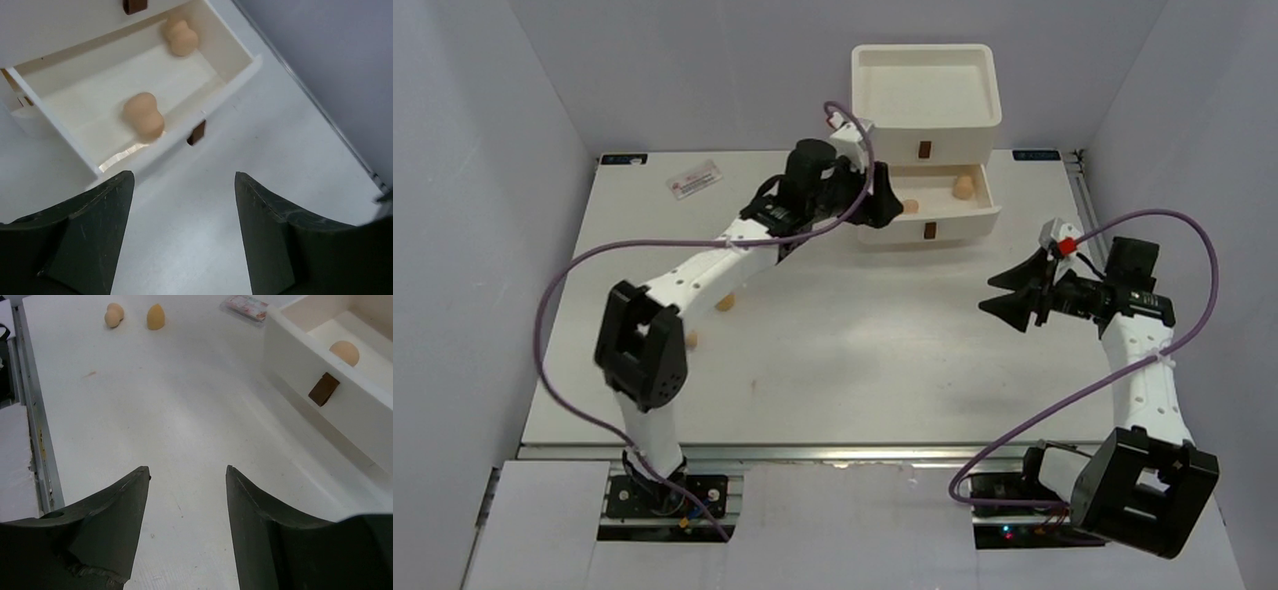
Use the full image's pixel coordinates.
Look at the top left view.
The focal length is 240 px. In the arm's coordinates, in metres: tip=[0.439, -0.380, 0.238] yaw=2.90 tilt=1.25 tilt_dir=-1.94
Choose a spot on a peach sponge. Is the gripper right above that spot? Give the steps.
Peach sponge: at (144, 115)
Where the gripper would land: (133, 210)
Offset right in the image: about -0.012 m (measured parallel to the ground, though from here the point appears right of the landing spot)
Offset up in the image: about 0.091 m
Image right, in the arm's axes = (cos(yaw), sin(yaw)) = (cos(2.90), sin(2.90)) = (-0.971, 0.239)
Image up, in the arm's axes = (-sin(yaw), cos(yaw)) = (-0.239, -0.971)
Move = offset right * image right + offset up * image up = -0.012 * (-0.971, 0.239) + 0.091 * (-0.239, -0.971) = (-0.010, -0.091) m
Goal = tip + move = (0.439, -0.380) + (-0.010, -0.091) = (0.429, -0.471) m
Length of the move = sqrt((-0.010)^2 + (-0.091)^2) = 0.092 m
Lined up (within 0.02 m)? 0.092 >= 0.02, so no
